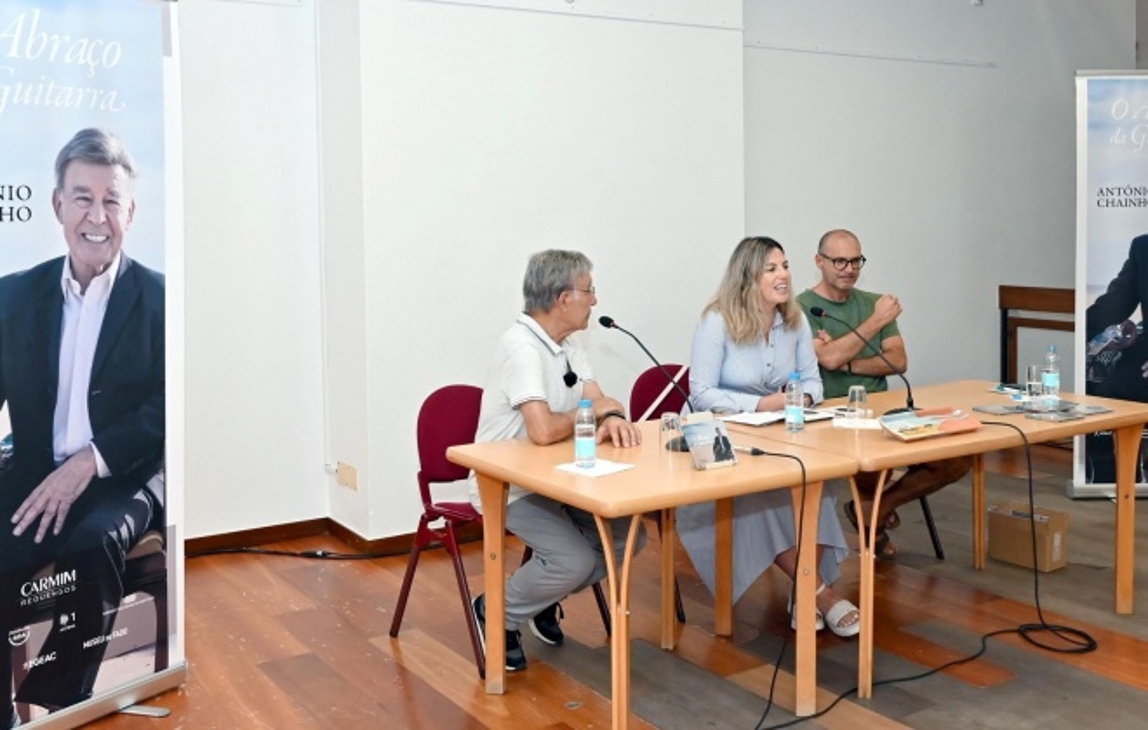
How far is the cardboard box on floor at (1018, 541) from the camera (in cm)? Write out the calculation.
Edge pixels: (987, 537), (1067, 537)
Physical span ≈ 30.4 cm
Span in the image = 1067 − 987 = 80 px
Focal length ≈ 1190 px
Depth = focal length × physical span ÷ span in the image = 1190 × 30.4 ÷ 80 = 452.2 cm
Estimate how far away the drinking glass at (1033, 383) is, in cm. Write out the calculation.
Edge pixels: (1033, 364), (1034, 401)
Physical span ≈ 12.7 cm
Span in the image = √((1034 − 1033)² + (401 − 364)²) = 37 px
Depth = focal length × physical span ÷ span in the image = 1190 × 12.7 ÷ 37 = 408.5 cm
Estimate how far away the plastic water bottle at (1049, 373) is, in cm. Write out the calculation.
Edge pixels: (1050, 344), (1050, 409)
Physical span ≈ 22.4 cm
Span in the image = 409 − 344 = 65 px
Depth = focal length × physical span ÷ span in the image = 1190 × 22.4 ÷ 65 = 410.1 cm
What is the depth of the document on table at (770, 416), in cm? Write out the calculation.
Edge pixels: (723, 420), (834, 415)
Physical span ≈ 35.8 cm
Span in the image = √((834 − 723)² + (420 − 415)²) = 111 px
Depth = focal length × physical span ÷ span in the image = 1190 × 35.8 ÷ 111 = 383.8 cm
